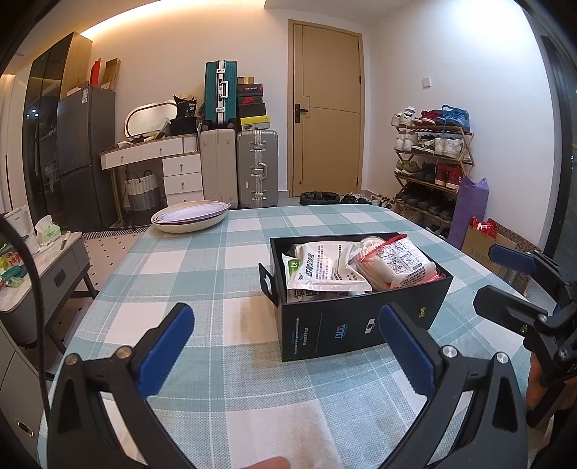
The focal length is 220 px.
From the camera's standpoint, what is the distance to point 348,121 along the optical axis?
2.248 meters

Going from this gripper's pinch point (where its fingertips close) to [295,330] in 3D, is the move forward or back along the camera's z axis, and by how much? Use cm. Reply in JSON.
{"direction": "forward", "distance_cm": 3.6}

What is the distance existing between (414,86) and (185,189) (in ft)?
7.516

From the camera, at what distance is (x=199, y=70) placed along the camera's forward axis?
1.631 metres

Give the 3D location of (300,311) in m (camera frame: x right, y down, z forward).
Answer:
(0.010, 0.053, 0.159)

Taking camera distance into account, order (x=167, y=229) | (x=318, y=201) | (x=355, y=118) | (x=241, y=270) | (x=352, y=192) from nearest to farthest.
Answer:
(x=241, y=270), (x=167, y=229), (x=318, y=201), (x=355, y=118), (x=352, y=192)

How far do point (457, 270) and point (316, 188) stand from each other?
90.72 inches

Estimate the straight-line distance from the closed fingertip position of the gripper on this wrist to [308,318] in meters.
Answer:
0.044

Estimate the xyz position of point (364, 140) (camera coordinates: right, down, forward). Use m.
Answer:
(0.924, -1.192, 2.372)

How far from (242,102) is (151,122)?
0.985 metres

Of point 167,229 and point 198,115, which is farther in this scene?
point 198,115

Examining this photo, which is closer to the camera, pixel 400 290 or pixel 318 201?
pixel 400 290

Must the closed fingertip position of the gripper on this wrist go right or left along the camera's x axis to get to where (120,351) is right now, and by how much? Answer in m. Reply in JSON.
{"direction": "left", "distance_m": 0.063}

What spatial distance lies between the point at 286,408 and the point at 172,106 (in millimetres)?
2418

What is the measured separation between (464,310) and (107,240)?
2.179m

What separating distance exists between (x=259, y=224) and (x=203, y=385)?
0.384 meters

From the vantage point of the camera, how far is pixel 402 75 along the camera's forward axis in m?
1.509

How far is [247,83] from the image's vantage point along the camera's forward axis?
64.88 inches

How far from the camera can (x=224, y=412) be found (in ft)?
0.432

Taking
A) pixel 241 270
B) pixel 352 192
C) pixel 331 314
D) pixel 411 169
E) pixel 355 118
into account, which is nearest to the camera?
pixel 331 314

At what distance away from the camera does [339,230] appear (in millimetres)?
482

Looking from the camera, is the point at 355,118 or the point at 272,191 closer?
the point at 272,191

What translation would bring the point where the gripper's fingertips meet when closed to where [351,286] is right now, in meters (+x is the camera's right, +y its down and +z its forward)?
(0.052, 0.003, 0.041)

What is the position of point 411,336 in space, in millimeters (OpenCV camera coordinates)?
(53, 41, 78)

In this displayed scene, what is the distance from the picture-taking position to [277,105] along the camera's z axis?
79.28 inches

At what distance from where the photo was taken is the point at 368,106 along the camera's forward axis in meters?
2.181

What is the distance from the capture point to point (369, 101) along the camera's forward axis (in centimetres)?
215.0
